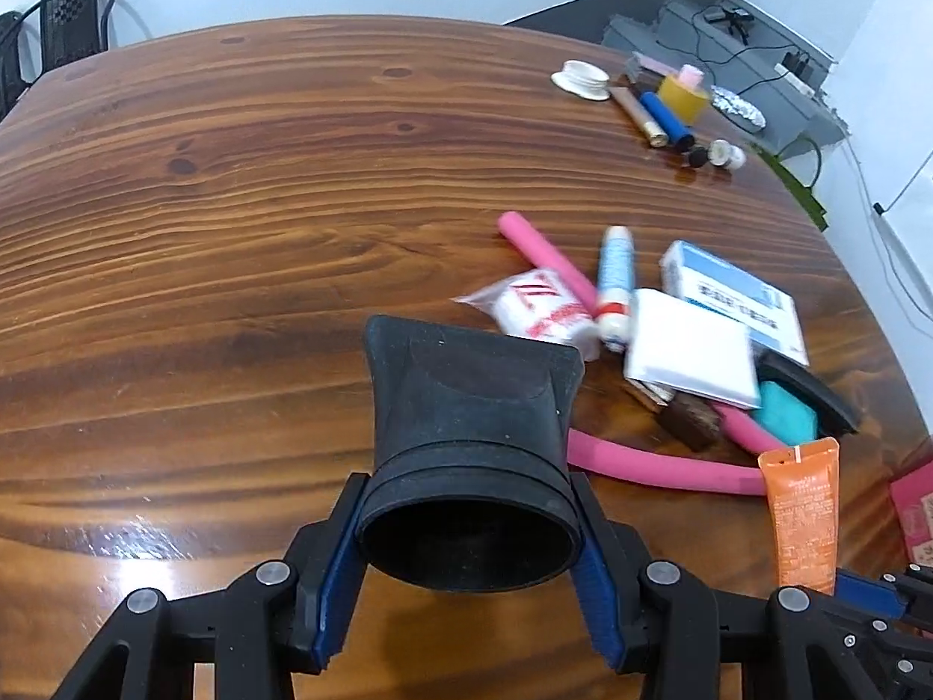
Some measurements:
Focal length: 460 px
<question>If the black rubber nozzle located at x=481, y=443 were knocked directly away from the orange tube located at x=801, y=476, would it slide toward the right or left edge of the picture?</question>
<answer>Left.</answer>
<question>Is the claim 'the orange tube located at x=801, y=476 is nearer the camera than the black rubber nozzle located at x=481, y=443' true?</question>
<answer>No.</answer>
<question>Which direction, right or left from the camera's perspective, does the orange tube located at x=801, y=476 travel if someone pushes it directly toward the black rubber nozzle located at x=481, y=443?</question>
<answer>Left.</answer>
